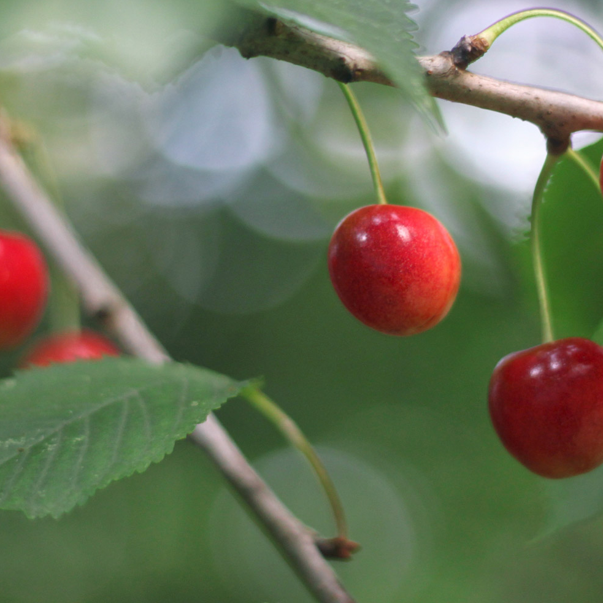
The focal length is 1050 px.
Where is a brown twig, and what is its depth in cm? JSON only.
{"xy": [492, 89], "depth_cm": 13.4}
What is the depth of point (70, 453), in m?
0.14
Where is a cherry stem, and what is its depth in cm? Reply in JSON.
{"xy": [536, 245], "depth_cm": 16.2}
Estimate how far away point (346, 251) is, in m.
0.14
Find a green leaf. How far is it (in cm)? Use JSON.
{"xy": [30, 443], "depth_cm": 14.1}
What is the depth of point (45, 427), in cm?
14.5
